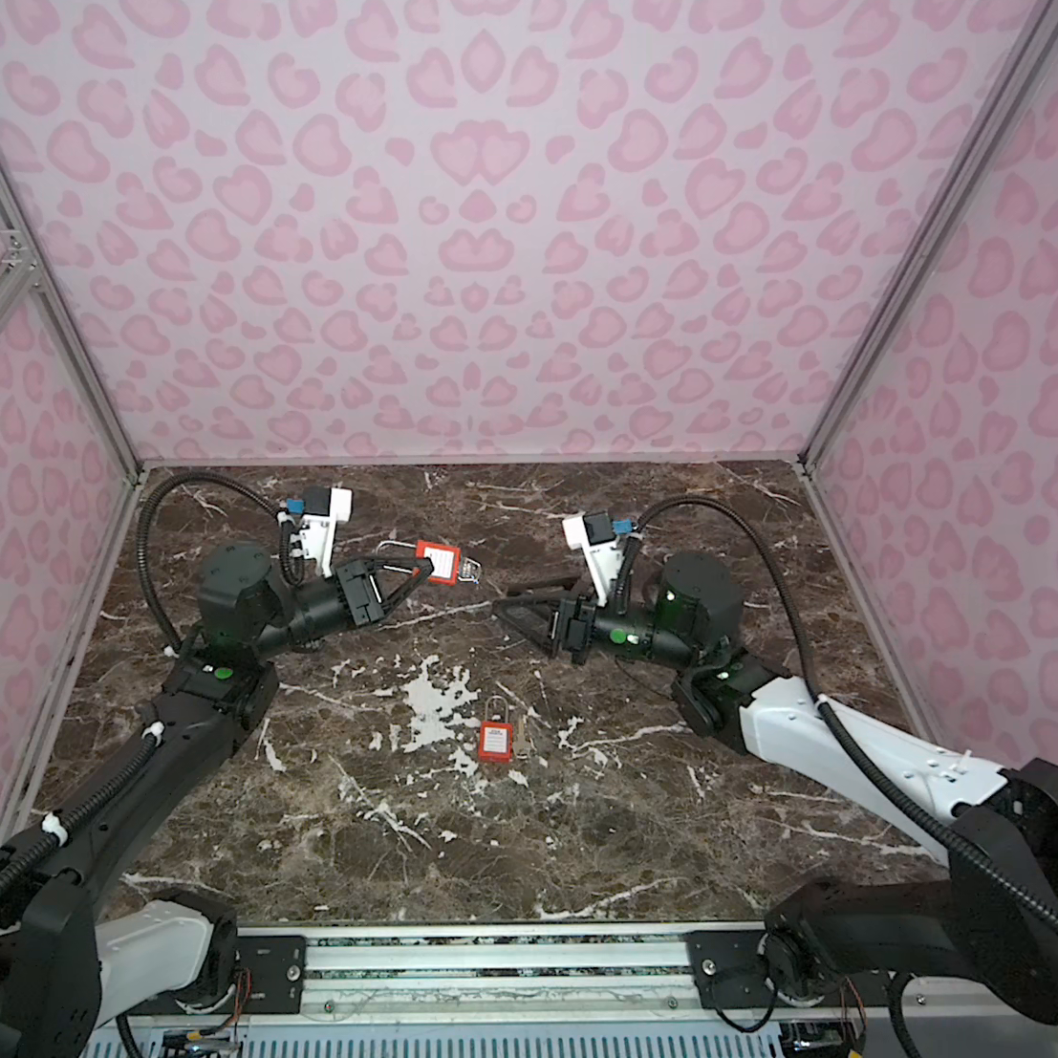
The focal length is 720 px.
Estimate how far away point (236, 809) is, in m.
0.863
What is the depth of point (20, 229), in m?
0.912
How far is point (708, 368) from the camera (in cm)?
113.2
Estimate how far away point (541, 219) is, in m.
0.950
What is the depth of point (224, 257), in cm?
98.2
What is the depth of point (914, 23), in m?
0.783
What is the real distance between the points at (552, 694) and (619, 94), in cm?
74.5
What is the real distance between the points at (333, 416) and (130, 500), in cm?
38.2
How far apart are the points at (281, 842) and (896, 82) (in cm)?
113.5
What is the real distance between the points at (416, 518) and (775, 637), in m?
0.558
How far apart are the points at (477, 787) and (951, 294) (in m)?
0.891
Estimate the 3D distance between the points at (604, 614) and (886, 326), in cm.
70.2
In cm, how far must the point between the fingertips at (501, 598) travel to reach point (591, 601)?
10.7
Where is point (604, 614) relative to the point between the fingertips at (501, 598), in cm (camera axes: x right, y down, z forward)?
9.5, 0.9, -5.8
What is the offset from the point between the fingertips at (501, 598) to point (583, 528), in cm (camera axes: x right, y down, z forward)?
7.5, -7.5, -5.8
